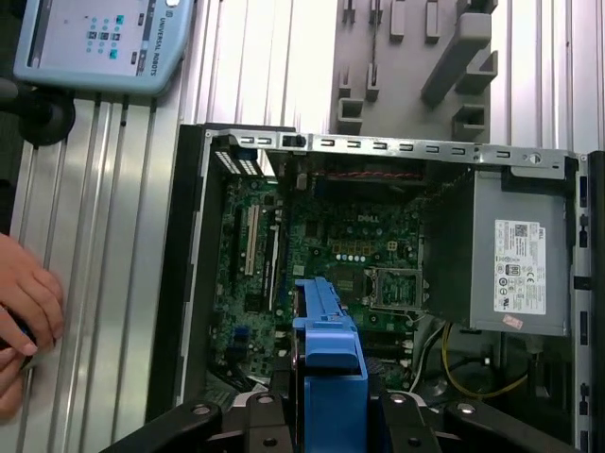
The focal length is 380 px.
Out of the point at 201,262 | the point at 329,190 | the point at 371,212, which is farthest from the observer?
the point at 371,212

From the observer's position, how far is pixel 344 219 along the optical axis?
46.6cm

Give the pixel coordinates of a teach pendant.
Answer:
[94, 42]

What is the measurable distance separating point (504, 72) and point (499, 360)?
376 millimetres

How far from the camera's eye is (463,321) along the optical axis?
324 millimetres

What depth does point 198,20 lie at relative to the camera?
20.74 inches

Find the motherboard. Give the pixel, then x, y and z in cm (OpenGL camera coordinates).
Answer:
(321,256), at (2.7, -3.1, -46.2)

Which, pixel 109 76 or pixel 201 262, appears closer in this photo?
pixel 201 262

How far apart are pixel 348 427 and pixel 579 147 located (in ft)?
1.747

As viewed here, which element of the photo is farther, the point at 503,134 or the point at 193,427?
the point at 503,134

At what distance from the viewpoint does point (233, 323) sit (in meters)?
0.456

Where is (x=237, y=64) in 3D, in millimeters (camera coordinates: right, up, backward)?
(-87, 231, -518)

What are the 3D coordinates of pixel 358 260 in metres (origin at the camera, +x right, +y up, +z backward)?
(0.071, -0.037, -0.458)

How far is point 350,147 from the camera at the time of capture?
0.316m

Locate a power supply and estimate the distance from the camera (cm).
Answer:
(520,265), 31.4 cm

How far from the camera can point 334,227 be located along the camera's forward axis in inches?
18.31

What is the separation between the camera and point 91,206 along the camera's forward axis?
500 millimetres

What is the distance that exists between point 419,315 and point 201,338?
0.256 m

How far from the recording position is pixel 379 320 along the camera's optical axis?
0.451 meters

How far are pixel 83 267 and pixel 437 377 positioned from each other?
0.470 m
